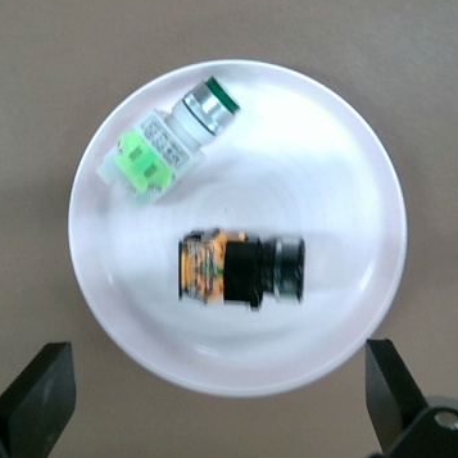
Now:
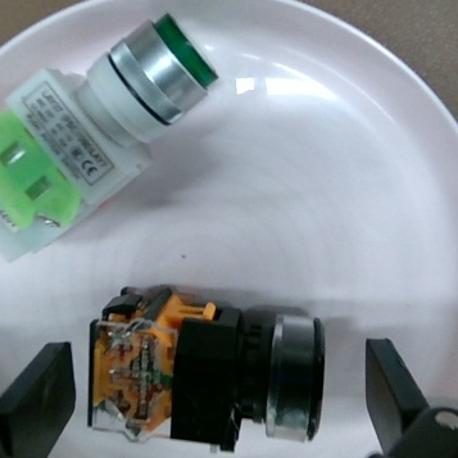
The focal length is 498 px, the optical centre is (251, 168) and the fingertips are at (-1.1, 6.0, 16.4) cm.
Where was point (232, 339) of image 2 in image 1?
[254, 249]
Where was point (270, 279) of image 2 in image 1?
[275, 220]
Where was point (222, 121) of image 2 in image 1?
[245, 133]
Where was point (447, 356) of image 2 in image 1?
[376, 259]
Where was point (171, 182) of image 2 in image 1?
[218, 167]
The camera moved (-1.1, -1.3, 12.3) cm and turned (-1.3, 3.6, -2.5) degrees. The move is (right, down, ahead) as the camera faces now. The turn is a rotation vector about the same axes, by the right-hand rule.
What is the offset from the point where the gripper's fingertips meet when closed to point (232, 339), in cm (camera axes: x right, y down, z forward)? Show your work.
Match in image 1: (254, 249)
Lens distortion: small
With the camera's turn undone = (254, 249) rotated by (1.3, -3.6, 2.5) degrees = (219, 237)
Disparity in y = 237 − 339 = -102 px
Pixels from centre = 237 − 168 = 69 px
Depth = (focal length × move down − pixels from centre × move ahead) ÷ disparity = (498 × (-1.3) − 69 × 12.3) ÷ (-102) = (-647.4 − 848.7) ÷ (-102) = -1496.1 ÷ (-102) = 14.7 cm
Right of the camera = (x − centre x) × depth ÷ focal length = (232 − 251) × 14.7 ÷ 498 = -0.6 cm
Down from the camera = (y − centre y) × depth ÷ focal length = (339 − 168) × 14.7 ÷ 498 = 5.0 cm
Offset = (right, down, depth) − fingertips = (-0.6, 5.0, 14.7) − (-1.1, 6.0, 16.4) = (0.5, -1.0, -1.7) cm
Is that point where the fingertips would close? maybe
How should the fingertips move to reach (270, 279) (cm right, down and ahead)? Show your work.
Match in image 1: (275, 220)
Lens distortion: small
With the camera's turn undone = (275, 220) rotated by (1.3, -3.6, 2.5) degrees = (242, 209)
Disparity in y = 209 − 279 = -70 px
Pixels from centre = 209 − 168 = 41 px
Depth = (focal length × move down − pixels from centre × move ahead) ÷ disparity = (498 × (-1.3) − 41 × 12.3) ÷ (-70) = (-647.4 − 504.3) ÷ (-70) = -1151.7 ÷ (-70) = 16.5 cm
Right of the camera = (x − centre x) × depth ÷ focal length = (270 − 251) × 16.5 ÷ 498 = 0.6 cm
Down from the camera = (y − centre y) × depth ÷ focal length = (279 − 168) × 16.5 ÷ 498 = 3.7 cm
Offset = (right, down, depth) − fingertips = (0.6, 3.7, 16.5) − (-1.1, 6.0, 16.4) = (1.7, -2.3, 0.1) cm
Is that point where the fingertips would close? no
